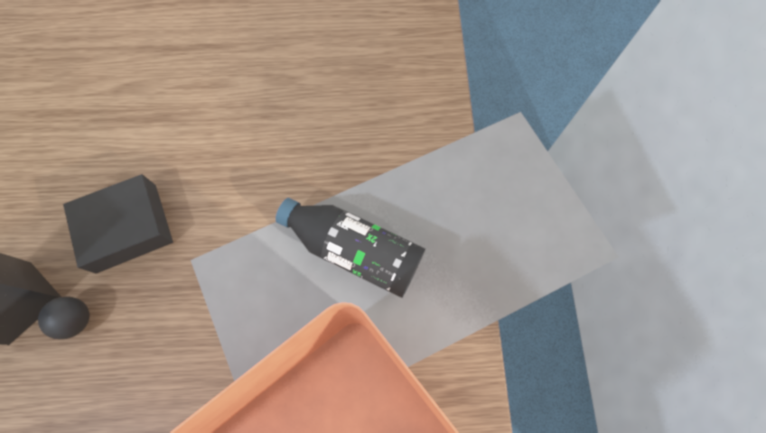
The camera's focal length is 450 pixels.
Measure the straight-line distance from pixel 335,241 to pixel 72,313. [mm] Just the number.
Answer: 268
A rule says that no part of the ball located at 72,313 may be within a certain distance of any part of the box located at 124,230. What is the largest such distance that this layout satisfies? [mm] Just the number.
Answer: 29
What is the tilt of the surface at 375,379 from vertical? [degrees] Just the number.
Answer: 90
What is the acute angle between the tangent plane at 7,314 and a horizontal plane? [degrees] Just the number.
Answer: 90
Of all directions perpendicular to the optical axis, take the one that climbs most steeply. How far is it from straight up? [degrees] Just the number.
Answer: 71
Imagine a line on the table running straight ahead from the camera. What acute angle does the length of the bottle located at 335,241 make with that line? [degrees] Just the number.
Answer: 63
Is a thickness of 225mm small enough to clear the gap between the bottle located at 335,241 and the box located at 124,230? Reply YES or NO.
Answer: NO
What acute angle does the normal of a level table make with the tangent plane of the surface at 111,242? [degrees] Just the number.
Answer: 90
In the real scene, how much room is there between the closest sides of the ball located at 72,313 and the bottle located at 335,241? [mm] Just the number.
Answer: 209
